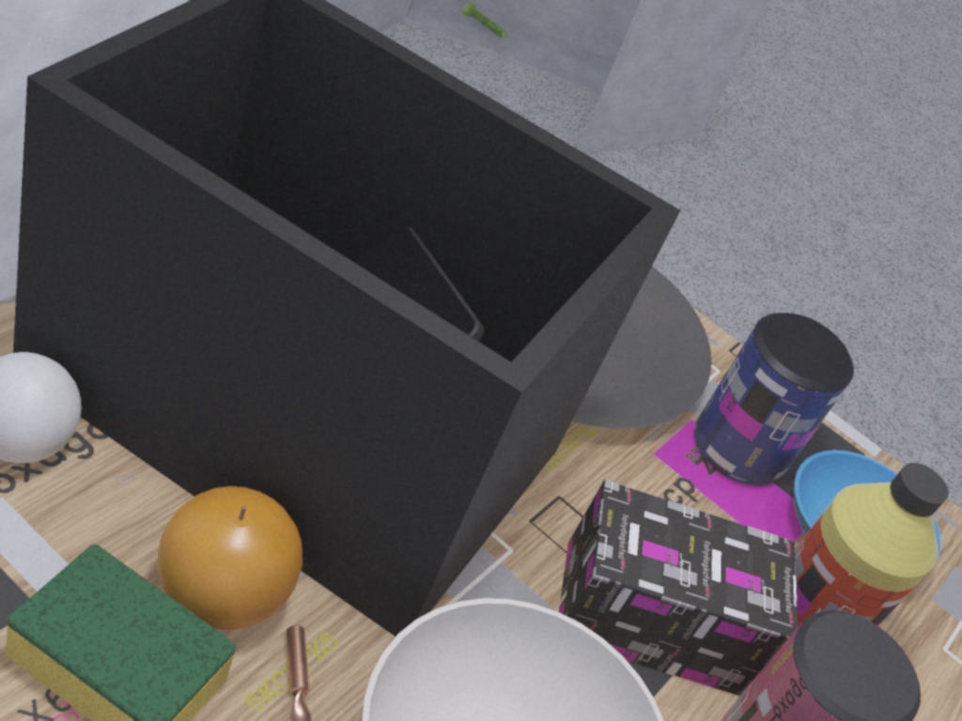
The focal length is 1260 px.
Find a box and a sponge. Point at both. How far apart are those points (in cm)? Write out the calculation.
Box: at (680, 588), depth ≈ 72.9 cm
Sponge: at (117, 644), depth ≈ 63.8 cm
Offset across the image ≈ 30.0 cm
Depth offset = 72.9 − 63.8 = 9.1 cm
Total distance = √(offset across the image² + depth offset²) = √(30.0² + 9.1²) = 31.3 cm
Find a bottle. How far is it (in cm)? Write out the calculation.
Pixel: (870, 546)
Edges: (824, 511), (911, 590)
Apparent size = √((911 − 824)² + (590 − 511)²) = 118 px
Actual size ≈ 6.7 cm
Depth = focal length × actual size / apparent size = 1260 × 6.7 / 118 = 71.5 cm
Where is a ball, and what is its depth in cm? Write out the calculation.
Pixel: (36, 407)
Edges: (40, 355), (40, 460)
Apparent size = 460 − 355 = 105 px
Actual size ≈ 6.0 cm
Depth = focal length × actual size / apparent size = 1260 × 6.0 / 105 = 72.0 cm
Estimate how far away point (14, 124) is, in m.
1.07
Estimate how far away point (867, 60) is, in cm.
347.7
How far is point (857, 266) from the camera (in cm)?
274.3
